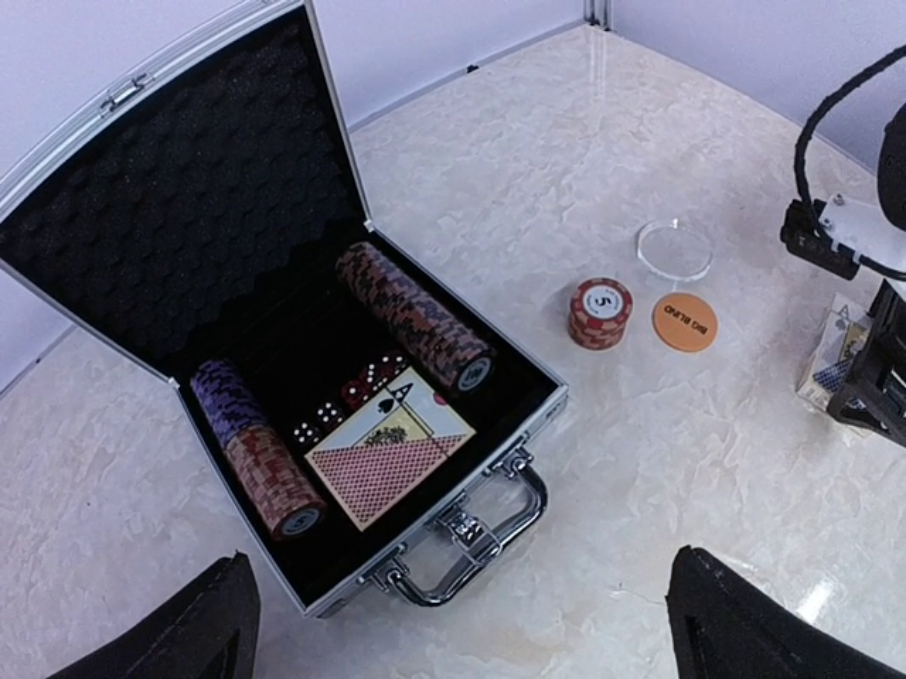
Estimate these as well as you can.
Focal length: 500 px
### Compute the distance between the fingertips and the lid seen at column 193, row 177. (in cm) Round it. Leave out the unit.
26

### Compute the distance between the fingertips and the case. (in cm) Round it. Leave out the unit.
27

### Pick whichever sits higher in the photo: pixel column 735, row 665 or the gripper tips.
the gripper tips

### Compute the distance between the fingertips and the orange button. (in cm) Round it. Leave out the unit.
30

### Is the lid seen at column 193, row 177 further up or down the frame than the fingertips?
up

